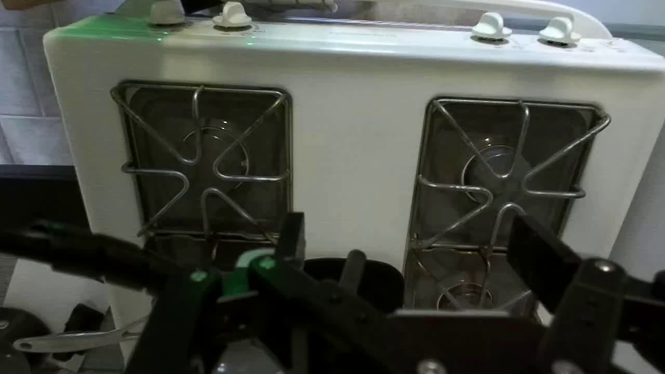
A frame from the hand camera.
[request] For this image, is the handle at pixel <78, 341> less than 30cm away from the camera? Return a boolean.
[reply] false
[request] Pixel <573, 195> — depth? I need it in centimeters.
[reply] The depth is 50.0cm.
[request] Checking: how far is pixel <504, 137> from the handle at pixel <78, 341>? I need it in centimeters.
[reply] 63.4cm
